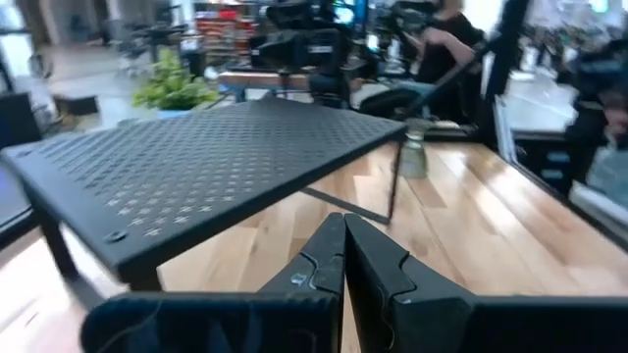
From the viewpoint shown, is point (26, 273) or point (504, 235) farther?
point (504, 235)

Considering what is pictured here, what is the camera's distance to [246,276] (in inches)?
13.91

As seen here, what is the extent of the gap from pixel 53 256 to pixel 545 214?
0.648 meters

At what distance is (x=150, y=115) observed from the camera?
2.397 feet

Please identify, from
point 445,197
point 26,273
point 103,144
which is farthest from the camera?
point 445,197

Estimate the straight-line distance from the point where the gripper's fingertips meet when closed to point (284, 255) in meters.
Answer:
0.291

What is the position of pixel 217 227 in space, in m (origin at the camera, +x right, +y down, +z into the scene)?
(-0.059, 0.029, 0.189)

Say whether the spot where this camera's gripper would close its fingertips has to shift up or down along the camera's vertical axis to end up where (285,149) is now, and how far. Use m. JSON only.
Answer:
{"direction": "up", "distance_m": 0.047}

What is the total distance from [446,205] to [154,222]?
1.458 feet

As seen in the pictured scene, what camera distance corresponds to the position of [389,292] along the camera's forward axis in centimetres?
6.1

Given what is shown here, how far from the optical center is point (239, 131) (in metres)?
0.343

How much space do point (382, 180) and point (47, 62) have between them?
5274mm

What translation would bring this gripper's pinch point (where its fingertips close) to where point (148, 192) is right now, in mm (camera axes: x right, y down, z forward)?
(-123, -11, 103)

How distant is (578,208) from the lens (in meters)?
0.494

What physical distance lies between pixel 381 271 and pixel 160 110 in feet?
2.512

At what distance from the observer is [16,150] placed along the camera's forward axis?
10.82 inches

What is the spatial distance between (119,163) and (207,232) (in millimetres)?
127

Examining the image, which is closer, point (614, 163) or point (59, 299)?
point (59, 299)

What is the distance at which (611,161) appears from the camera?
207.8cm

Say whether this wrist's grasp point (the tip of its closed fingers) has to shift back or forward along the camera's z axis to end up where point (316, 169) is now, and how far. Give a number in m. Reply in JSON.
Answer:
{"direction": "forward", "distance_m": 0.151}

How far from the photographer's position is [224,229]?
194mm

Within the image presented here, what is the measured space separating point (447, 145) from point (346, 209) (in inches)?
16.79

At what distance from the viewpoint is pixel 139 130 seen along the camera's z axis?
0.333m

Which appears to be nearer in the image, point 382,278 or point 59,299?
point 382,278

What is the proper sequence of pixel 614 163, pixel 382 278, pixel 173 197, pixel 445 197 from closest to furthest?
1. pixel 382 278
2. pixel 173 197
3. pixel 445 197
4. pixel 614 163

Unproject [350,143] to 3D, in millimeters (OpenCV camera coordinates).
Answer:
(34, -36, 316)

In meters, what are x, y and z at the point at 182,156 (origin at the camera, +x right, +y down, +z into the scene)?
(-0.116, -0.020, 0.273)
